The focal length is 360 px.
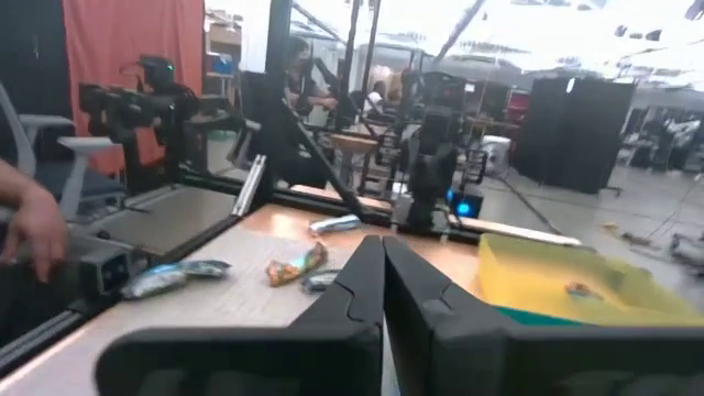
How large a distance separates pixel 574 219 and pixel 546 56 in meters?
2.053

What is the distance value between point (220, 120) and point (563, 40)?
4.725 m

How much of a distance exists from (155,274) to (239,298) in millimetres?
107

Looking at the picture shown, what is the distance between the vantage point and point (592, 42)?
13.809 feet

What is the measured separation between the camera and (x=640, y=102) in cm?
422.5

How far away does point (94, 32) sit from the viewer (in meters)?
2.230

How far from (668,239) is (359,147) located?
138.60 inches

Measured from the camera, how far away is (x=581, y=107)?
4332 mm

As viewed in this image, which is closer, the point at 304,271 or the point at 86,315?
the point at 86,315

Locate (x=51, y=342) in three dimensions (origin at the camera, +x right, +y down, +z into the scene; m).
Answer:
(-0.296, 0.144, 0.350)

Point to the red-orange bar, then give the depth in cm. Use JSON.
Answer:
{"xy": [298, 264], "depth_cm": 54.4}

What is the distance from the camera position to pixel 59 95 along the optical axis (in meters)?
2.134

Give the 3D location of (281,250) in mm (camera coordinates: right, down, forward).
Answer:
(-118, 90, 610)

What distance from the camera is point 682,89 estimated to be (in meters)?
4.111

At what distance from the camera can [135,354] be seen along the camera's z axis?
3.6cm

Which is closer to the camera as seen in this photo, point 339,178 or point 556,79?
point 339,178

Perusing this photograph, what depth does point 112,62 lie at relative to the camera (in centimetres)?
237.8
